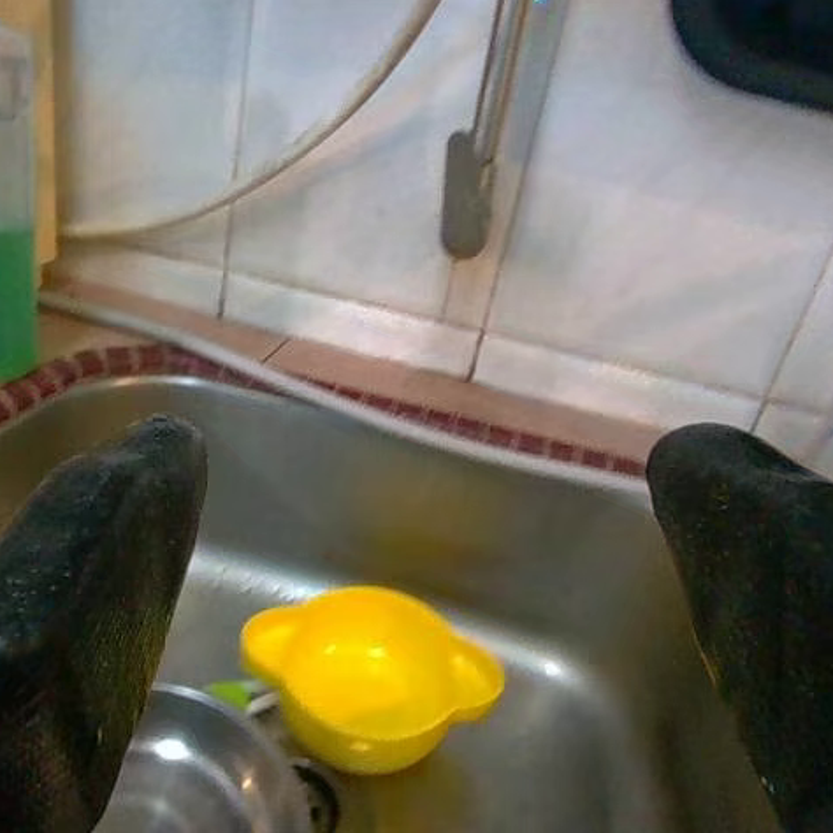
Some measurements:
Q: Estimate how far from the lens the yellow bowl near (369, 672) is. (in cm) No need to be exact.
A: The camera is 40 cm from the yellow bowl near (369, 672).
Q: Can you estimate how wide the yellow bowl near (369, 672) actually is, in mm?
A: Roughly 109 mm.
